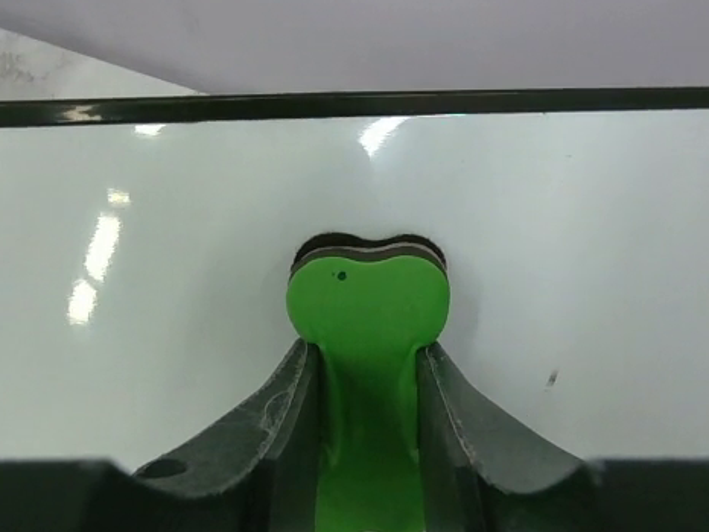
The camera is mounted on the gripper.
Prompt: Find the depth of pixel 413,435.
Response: 5 inches

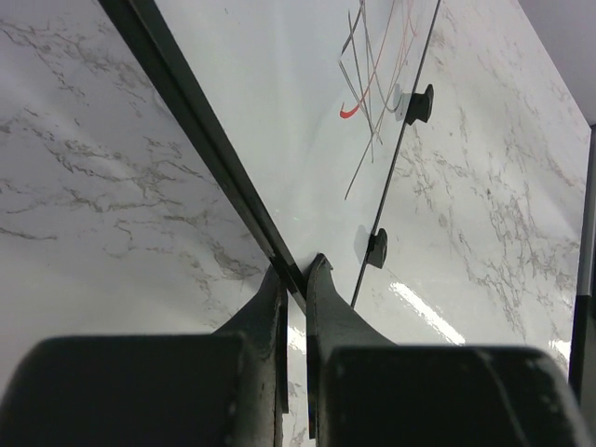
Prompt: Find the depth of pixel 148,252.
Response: 7 inches

